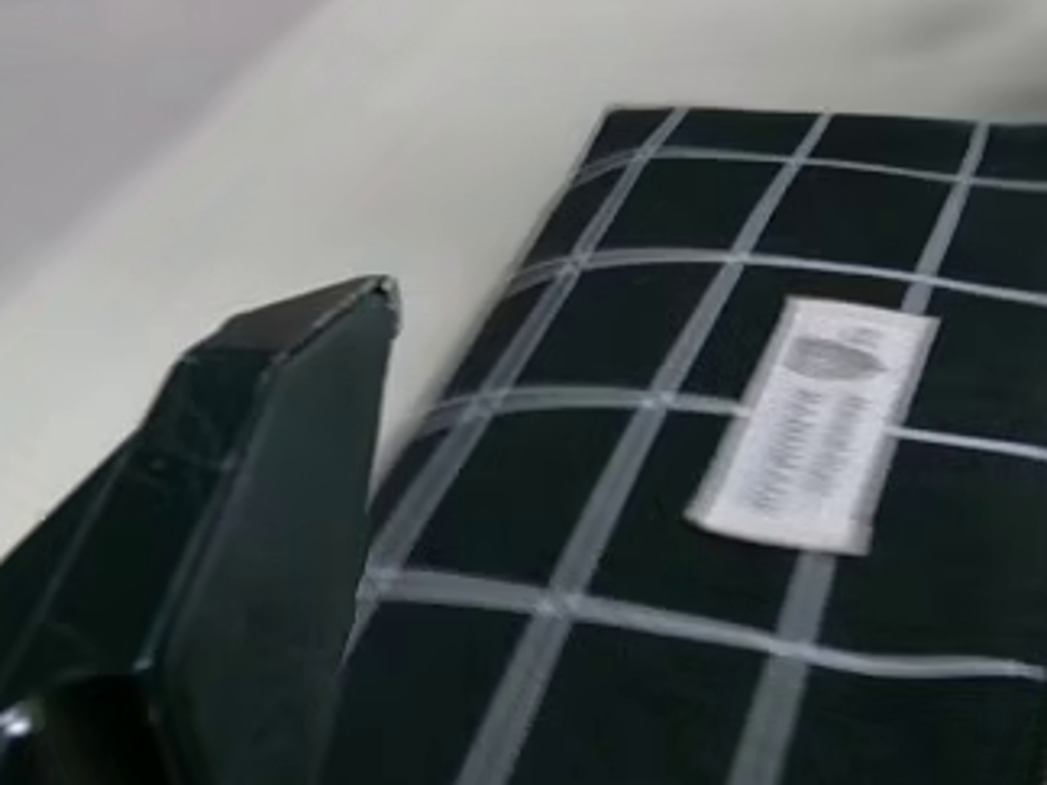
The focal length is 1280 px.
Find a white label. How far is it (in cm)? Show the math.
Position in the image: (799, 470)
Opposite edges: (747, 402), (886, 445)
Span in the image = sqrt((886 - 747)**2 + (445 - 402)**2) = 145 px
Physical span ~ 2.5 cm
Depth = focal length * physical span / span in the image = 1280 * 2.5 / 145 = 22.1 cm
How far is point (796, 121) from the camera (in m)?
0.29
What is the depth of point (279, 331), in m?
0.09
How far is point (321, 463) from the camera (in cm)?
8.4
